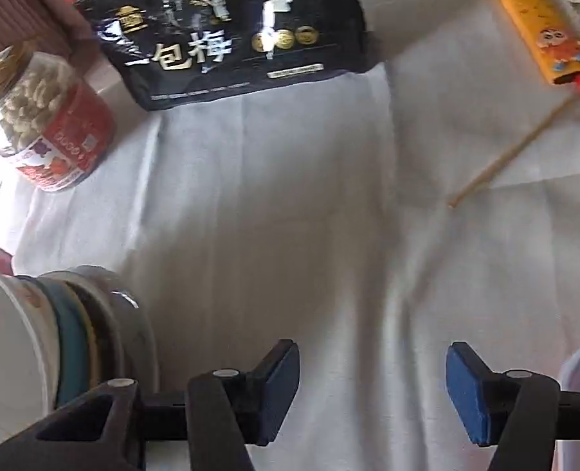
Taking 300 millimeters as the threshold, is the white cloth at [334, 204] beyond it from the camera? Yep.
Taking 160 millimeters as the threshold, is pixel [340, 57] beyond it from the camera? Yep.
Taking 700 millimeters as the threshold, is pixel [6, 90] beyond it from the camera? Nope.
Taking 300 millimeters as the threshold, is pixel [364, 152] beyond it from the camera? Yep.
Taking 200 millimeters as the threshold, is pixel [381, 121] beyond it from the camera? Yep.
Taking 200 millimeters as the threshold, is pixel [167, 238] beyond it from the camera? Yep.
